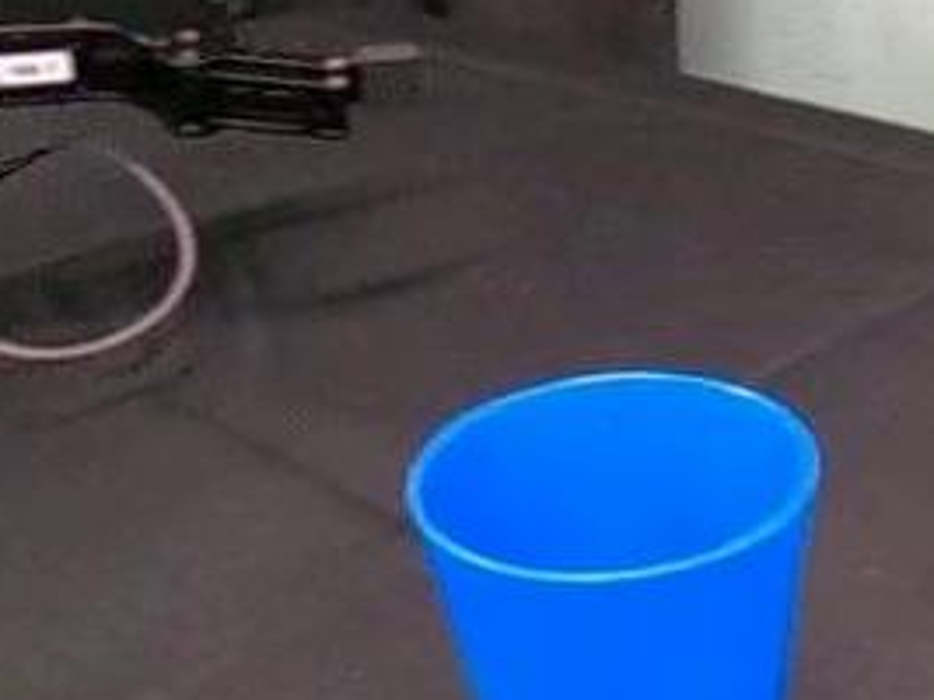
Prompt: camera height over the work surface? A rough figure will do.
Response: approximately 0.19 m

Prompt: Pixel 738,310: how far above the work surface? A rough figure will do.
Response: approximately 0.00 m

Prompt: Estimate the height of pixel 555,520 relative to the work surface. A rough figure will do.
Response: approximately 0.06 m

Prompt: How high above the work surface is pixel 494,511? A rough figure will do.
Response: approximately 0.06 m

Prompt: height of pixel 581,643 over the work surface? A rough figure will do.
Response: approximately 0.07 m

